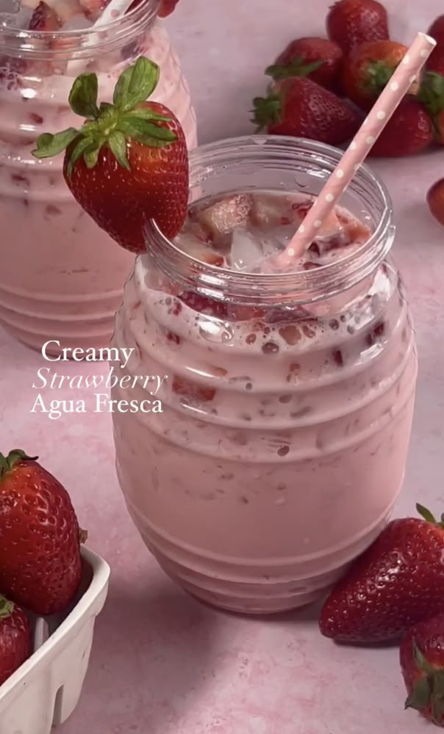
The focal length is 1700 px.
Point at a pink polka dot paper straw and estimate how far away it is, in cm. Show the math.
Pixel: (359, 147)
Endpoints: (284, 266), (429, 37)
Size in the image = sqrt((429 - 284)**2 + (266 - 37)**2) = 271 px
Actual size ~ 7.9 cm
Depth = focal length * actual size / size in the image = 1700 * 7.9 / 271 = 49.6 cm
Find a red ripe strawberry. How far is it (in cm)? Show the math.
Pixel: (125, 158)
Endpoints: (94, 74), (144, 250)
Size in the image = sqrt((144 - 94)**2 + (250 - 74)**2) = 183 px
Actual size ~ 5.3 cm
Depth = focal length * actual size / size in the image = 1700 * 5.3 / 183 = 49.2 cm
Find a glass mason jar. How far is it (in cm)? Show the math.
Pixel: (266, 397)
Endpoints: (244, 610), (288, 140)
Size in the image = sqrt((288 - 244)**2 + (610 - 140)**2) = 472 px
Actual size ~ 14.3 cm
Depth = focal length * actual size / size in the image = 1700 * 14.3 / 472 = 51.5 cm
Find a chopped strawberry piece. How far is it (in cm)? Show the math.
Pixel: (226, 214)
Endpoints: (202, 225), (251, 203)
Size in the image = sqrt((251 - 202)**2 + (225 - 203)**2) = 54 px
Actual size ~ 1.7 cm
Depth = focal length * actual size / size in the image = 1700 * 1.7 / 54 = 53.5 cm
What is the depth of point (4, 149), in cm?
60.7
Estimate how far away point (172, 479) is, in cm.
52.0
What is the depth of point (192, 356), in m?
0.502
